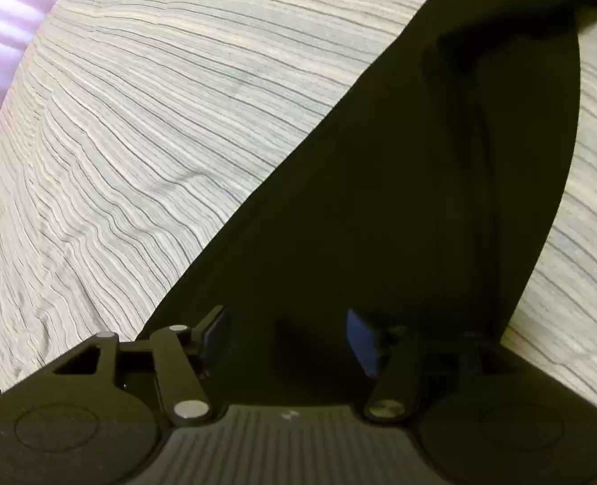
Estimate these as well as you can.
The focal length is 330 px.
The point at (469, 392) — depth? About 0.064 m
What depth would a depth sensor at the camera report for the point at (52, 373)? About 0.065 m
Estimate how far from the lens the point at (179, 380) is. About 0.074 m
